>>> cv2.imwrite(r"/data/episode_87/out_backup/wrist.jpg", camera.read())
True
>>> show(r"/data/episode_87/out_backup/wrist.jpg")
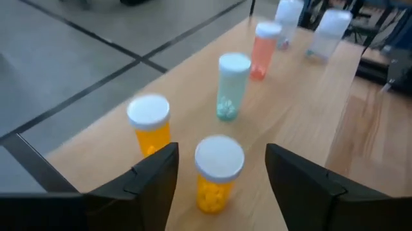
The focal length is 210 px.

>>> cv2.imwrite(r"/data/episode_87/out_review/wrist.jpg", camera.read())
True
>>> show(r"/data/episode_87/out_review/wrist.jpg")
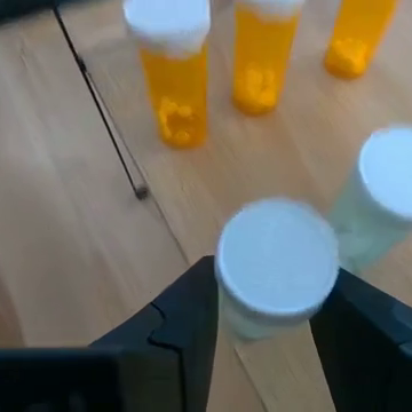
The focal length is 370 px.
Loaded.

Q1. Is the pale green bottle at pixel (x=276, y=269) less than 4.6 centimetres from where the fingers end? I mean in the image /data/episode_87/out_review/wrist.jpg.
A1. Yes.

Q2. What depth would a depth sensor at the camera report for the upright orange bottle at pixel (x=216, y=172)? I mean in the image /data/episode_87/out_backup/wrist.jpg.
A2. Around 10.5 centimetres.

